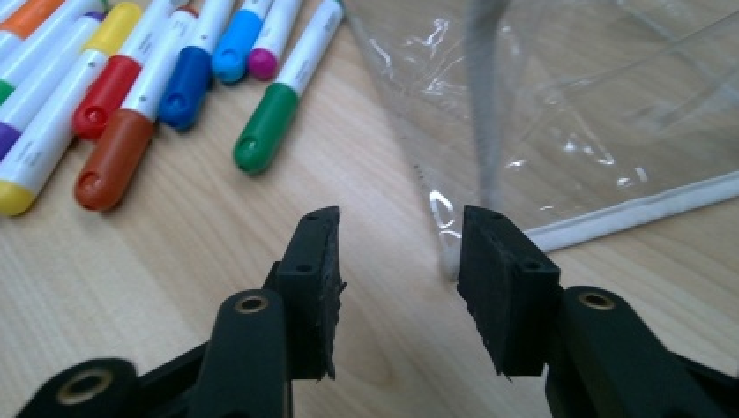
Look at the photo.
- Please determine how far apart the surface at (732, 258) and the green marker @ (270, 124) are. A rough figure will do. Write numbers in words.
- Twenty centimetres
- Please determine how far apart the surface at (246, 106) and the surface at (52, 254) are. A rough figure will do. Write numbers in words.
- Ten centimetres
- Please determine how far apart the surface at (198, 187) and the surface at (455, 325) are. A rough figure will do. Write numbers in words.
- Twelve centimetres
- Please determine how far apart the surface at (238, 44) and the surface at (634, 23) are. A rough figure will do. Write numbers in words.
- Twenty-five centimetres
